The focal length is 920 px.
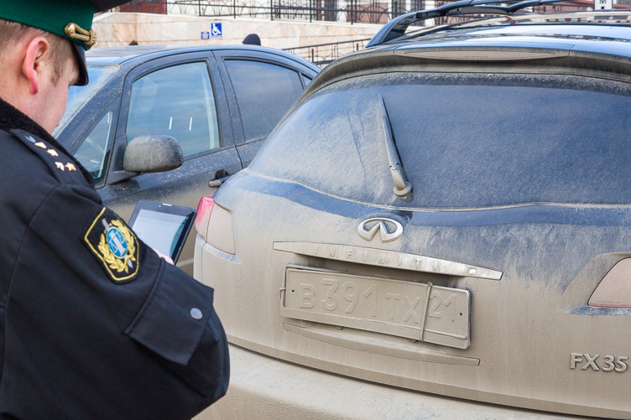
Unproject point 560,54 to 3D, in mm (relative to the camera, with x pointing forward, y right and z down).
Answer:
(2721, 703, -446)

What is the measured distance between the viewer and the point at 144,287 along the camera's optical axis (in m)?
1.38

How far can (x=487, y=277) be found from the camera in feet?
8.04

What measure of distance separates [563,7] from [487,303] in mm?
3832

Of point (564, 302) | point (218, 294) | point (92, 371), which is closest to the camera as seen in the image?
point (92, 371)

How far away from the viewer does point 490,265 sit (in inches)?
96.6

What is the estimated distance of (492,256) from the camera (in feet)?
8.06

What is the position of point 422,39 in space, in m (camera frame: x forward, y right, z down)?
(3.29, 0.37, -0.60)

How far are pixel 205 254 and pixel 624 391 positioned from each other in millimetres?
1443

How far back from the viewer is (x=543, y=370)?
239cm

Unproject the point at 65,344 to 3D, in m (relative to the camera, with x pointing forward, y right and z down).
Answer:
(1.31, -0.36, 0.19)

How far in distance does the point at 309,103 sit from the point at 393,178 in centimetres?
66

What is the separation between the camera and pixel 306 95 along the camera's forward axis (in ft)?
10.9

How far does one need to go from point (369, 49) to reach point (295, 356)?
1.14 m

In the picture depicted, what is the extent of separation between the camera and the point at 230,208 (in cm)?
309

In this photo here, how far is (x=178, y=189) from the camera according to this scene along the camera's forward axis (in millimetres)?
4768

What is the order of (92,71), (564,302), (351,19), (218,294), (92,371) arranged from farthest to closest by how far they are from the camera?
1. (351,19)
2. (92,71)
3. (218,294)
4. (564,302)
5. (92,371)

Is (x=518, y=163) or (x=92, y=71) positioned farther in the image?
(x=92, y=71)

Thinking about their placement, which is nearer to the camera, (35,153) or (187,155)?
(35,153)

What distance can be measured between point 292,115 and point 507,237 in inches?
43.7

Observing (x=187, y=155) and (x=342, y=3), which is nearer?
(x=187, y=155)

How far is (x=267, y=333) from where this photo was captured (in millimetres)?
2865

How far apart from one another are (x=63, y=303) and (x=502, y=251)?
56.4 inches
